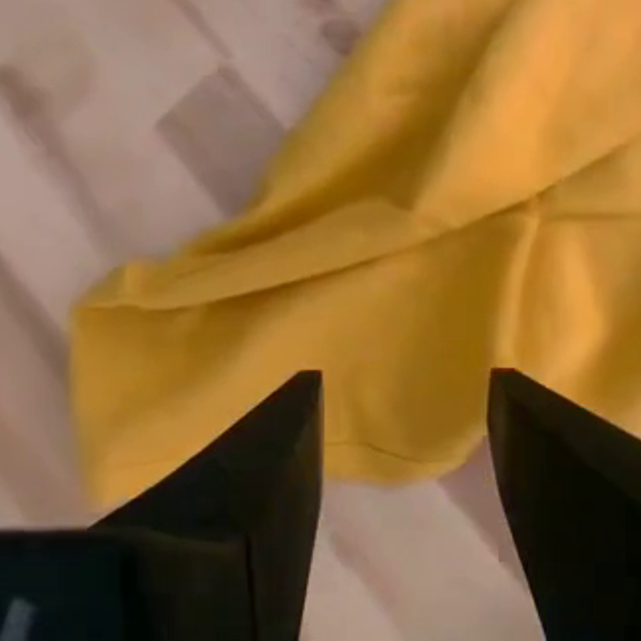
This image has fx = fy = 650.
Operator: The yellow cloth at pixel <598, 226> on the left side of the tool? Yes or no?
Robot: no
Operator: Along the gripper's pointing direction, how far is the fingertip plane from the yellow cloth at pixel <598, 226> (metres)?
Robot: 0.136m.
